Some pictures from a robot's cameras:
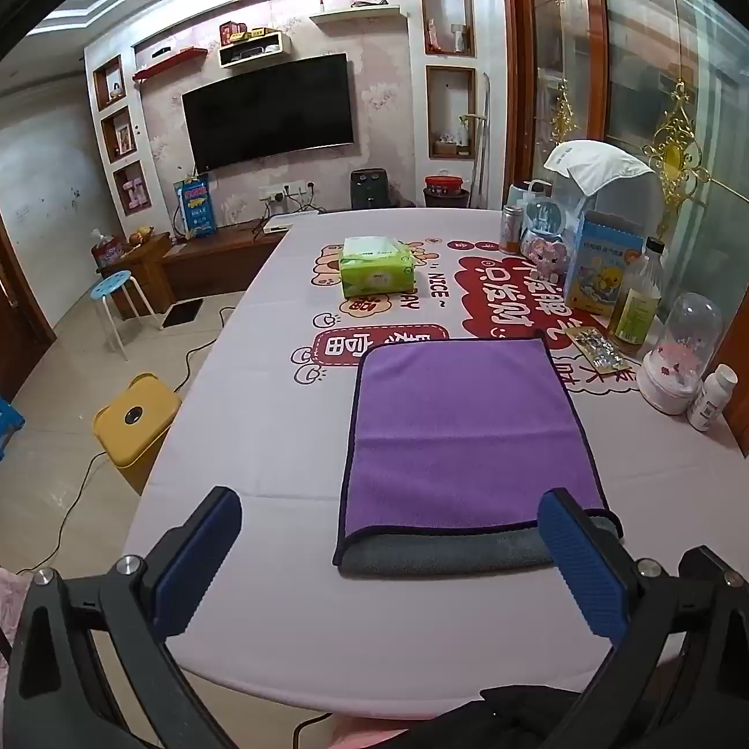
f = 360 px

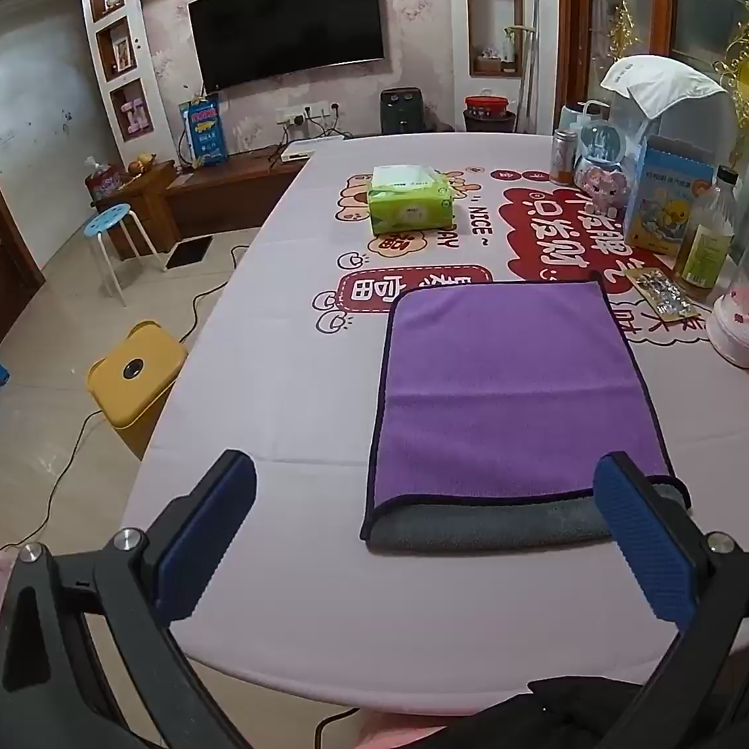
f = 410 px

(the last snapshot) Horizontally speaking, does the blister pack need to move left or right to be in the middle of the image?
left
